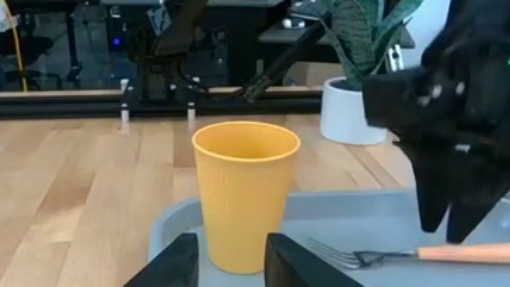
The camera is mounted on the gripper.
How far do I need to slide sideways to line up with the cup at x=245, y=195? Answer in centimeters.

right by 3.2 cm

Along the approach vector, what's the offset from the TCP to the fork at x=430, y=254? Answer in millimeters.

254 mm

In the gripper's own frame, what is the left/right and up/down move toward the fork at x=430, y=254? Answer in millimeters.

right by 202 mm, down by 147 mm

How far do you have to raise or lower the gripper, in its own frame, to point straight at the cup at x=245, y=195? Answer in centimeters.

down by 7.7 cm

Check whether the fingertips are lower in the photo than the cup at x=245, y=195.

yes

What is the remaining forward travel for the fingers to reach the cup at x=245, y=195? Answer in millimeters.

221 mm

